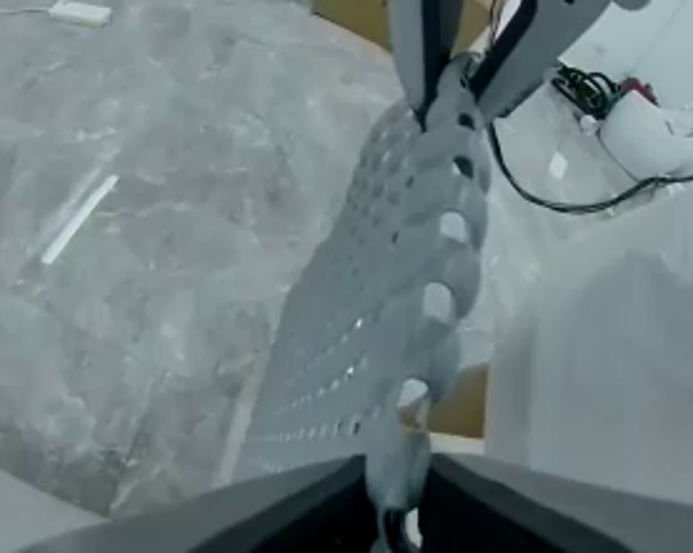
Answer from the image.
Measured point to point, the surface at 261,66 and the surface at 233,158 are 51 cm apart.
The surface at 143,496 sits 67 cm from the camera.
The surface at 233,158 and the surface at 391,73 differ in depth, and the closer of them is the surface at 233,158.
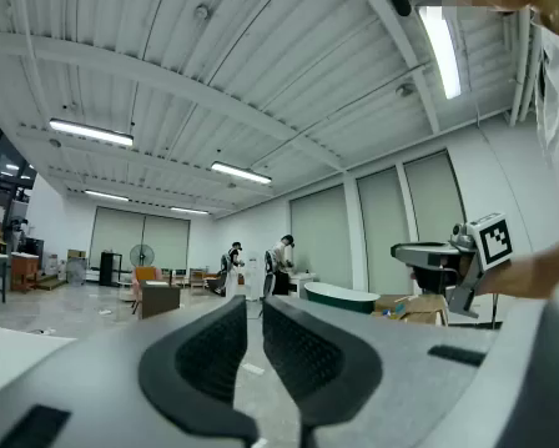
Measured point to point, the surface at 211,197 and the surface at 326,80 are 501 cm apart.
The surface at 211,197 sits 586 cm from the camera.
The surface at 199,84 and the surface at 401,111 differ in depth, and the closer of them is the surface at 199,84.
